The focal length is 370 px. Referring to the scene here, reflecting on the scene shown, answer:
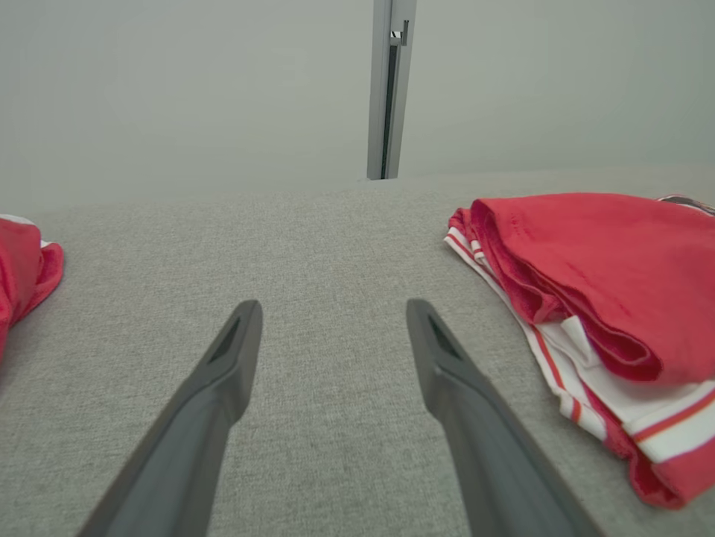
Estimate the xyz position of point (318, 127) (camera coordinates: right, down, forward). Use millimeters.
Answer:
(-73, -259, 683)

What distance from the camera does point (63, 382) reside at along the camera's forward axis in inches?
6.84

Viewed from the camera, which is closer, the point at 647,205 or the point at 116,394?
the point at 116,394

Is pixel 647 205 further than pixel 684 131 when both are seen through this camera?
No

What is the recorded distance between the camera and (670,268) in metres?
0.195

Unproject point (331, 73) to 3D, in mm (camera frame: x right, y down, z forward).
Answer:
(-46, -333, 634)

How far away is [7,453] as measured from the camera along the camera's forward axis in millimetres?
144

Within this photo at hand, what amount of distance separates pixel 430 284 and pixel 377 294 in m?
0.036

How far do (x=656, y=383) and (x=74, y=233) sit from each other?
412 mm

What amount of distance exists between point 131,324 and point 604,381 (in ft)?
0.819

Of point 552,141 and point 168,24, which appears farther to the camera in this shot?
point 552,141

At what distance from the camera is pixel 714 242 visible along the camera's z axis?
21.1 cm

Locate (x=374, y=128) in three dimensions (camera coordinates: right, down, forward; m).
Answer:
(0.031, -0.264, 0.705)

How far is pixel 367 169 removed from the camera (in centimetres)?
74.9

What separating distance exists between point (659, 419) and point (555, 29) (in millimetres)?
717

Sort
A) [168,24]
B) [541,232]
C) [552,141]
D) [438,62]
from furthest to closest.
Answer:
[552,141] → [438,62] → [168,24] → [541,232]

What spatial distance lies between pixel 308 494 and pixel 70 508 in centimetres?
9.4

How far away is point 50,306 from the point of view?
22.1 cm

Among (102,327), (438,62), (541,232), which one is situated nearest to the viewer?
(102,327)

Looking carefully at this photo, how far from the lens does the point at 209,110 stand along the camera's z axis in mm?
628

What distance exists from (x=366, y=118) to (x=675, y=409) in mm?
648

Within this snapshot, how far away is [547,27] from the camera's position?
2.089 ft

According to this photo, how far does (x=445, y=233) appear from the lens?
0.294m
